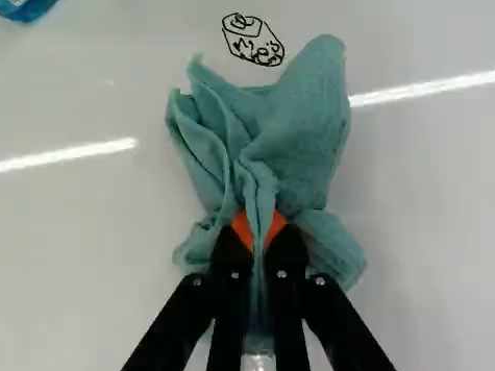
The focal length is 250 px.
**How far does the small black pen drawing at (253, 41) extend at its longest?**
Somewhere around 6.9 cm.

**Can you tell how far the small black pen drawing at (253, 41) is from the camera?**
Roughly 24.7 cm from the viewpoint.

